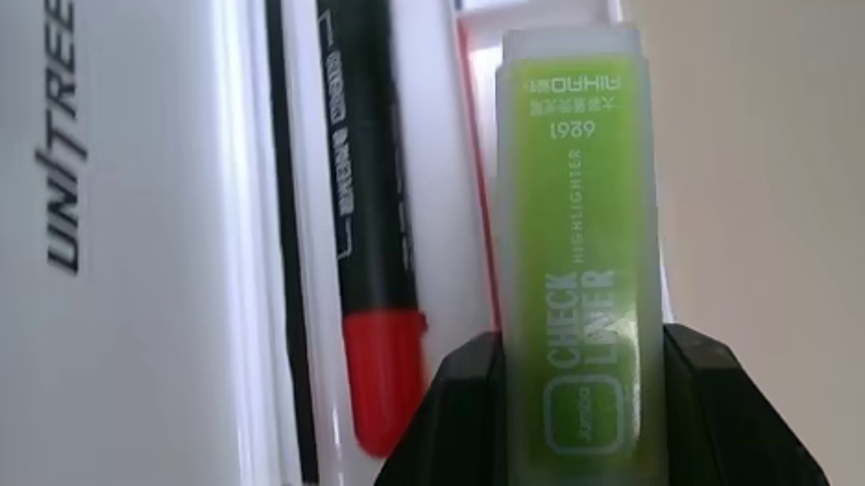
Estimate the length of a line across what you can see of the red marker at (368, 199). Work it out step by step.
Real span: about 1.6 cm
Edge pixels: (332, 203), (402, 197)
Apparent span = sqrt((402 - 332)^2 + (203 - 197)^2) = 70 px
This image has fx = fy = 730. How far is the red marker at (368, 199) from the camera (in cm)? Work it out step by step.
Distance from the camera = focal length * real span / apparent span = 730 * 1.6 / 70 = 16.7 cm
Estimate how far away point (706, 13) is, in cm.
18.0
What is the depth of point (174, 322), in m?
0.146
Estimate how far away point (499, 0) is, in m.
0.184
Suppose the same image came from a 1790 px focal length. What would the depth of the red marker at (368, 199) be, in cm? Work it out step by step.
Distance from the camera = focal length * real span / apparent span = 1790 * 1.6 / 70 = 40.9 cm
